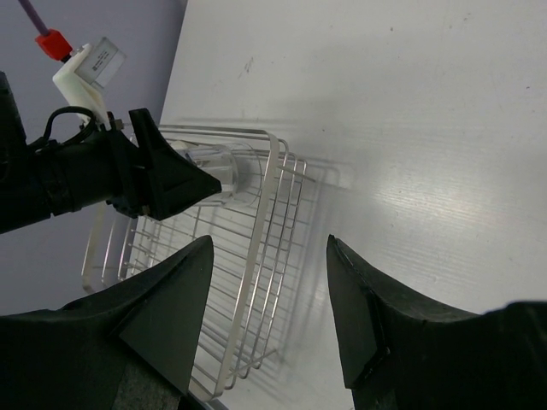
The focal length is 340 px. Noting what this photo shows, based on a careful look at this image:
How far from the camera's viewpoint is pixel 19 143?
237 millimetres

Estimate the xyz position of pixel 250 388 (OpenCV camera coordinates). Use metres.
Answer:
(-0.042, 0.261, 0.469)

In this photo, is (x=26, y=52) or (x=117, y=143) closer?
(x=117, y=143)

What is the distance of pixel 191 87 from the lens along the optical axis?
659 mm

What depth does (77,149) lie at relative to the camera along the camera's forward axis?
27.8 cm

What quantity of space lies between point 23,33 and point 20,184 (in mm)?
481

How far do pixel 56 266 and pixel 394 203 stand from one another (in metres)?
0.65

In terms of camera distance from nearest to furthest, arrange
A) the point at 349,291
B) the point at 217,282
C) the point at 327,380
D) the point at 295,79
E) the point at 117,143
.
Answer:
the point at 349,291 → the point at 117,143 → the point at 327,380 → the point at 295,79 → the point at 217,282

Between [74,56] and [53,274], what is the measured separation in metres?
0.55

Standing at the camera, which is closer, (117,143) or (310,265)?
(117,143)

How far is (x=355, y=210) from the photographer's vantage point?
1.320 ft

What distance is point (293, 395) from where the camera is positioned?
42.3cm

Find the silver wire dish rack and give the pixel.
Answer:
[257,248]

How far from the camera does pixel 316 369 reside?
16.05 inches

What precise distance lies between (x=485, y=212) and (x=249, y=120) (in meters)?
0.36

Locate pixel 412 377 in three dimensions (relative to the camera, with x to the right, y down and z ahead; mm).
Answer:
(23, 31, 58)

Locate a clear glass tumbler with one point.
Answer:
(224, 171)

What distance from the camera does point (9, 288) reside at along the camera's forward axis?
60.6cm

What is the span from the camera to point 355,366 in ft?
0.30
